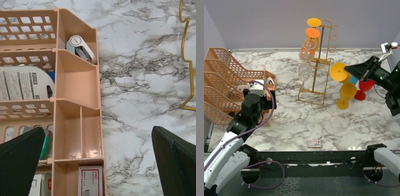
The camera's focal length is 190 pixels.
The arm's lateral step to align the jaws with the peach organiser at pixel (77,83) is 42 mm to the left.
The side offset from the fingertips to the white printed label pack at pixel (7,83) works out to 151 mm to the left.
